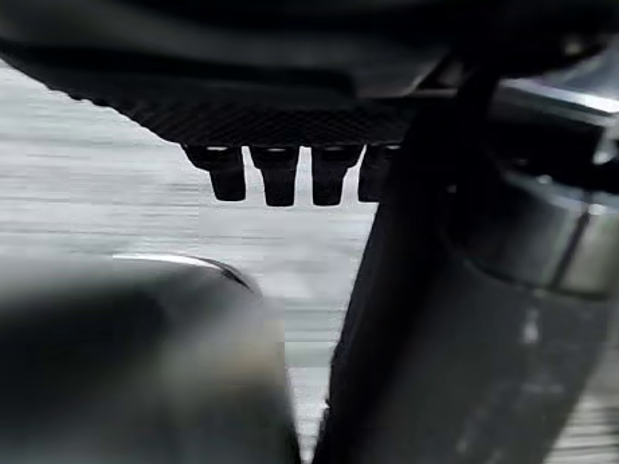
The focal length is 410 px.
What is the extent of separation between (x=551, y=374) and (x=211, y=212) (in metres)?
0.624

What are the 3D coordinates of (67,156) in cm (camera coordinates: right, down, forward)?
(-37.2, -11.6, 62.9)

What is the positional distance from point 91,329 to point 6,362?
19mm

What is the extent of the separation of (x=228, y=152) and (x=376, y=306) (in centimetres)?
10.6

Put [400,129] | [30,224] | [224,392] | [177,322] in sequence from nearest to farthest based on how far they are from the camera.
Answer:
[400,129] → [224,392] → [177,322] → [30,224]

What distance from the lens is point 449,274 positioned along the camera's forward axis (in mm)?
40

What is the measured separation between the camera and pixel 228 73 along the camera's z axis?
47 mm

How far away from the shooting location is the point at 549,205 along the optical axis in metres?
0.034

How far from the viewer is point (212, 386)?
8.3 centimetres

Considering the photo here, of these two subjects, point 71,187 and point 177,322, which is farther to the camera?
point 71,187

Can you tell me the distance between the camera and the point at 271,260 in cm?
63.3

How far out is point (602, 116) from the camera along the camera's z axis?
0.125 feet

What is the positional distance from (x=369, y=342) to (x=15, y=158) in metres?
0.736

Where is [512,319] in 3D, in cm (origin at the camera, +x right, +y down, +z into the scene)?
(1.9, 0.8, 3.9)

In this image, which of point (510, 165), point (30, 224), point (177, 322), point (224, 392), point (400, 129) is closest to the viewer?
point (510, 165)

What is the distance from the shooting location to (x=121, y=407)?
6.9 cm

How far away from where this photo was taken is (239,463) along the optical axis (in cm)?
6.8

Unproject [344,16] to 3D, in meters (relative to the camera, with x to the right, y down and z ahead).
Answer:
(0.003, -0.021, 0.041)

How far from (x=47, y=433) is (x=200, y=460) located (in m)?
0.023

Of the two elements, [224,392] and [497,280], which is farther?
[224,392]

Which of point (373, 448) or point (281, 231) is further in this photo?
point (281, 231)

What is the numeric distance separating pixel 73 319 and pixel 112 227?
22.02 inches

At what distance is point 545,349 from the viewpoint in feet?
0.130
